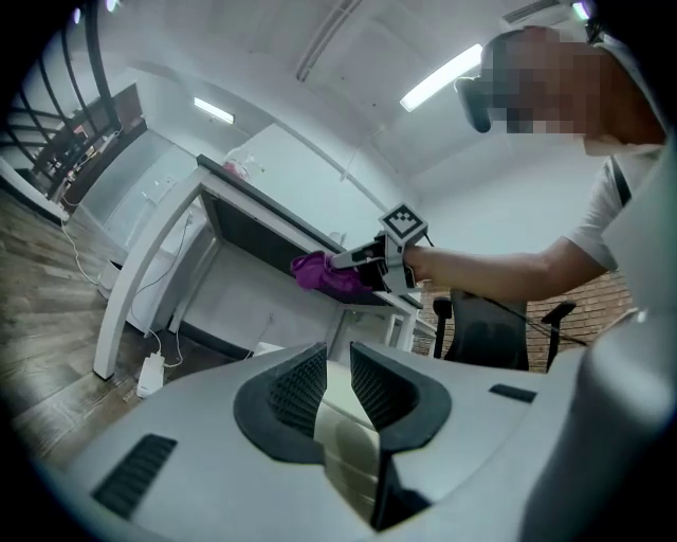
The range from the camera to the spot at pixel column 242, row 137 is 2.43 meters.
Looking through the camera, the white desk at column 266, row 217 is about 0.48 meters away.
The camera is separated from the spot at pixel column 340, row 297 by 1.28 meters.
